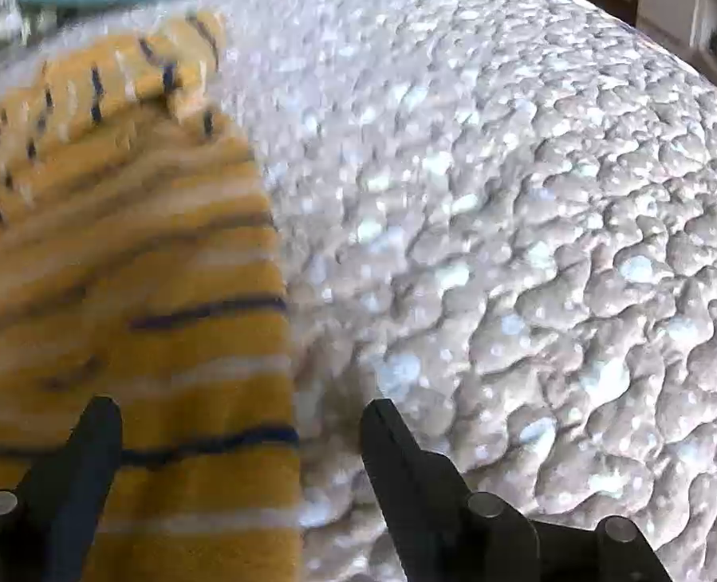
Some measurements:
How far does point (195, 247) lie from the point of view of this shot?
Close to 6.1 in.
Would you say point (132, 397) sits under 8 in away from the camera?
Yes
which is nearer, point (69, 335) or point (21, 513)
Point (21, 513), it seems.
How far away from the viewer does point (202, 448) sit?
Looks like 4.3 in.
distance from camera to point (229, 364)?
4.8 in from the camera.
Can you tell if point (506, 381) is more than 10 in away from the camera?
No
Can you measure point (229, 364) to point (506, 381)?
Close to 2.8 in.
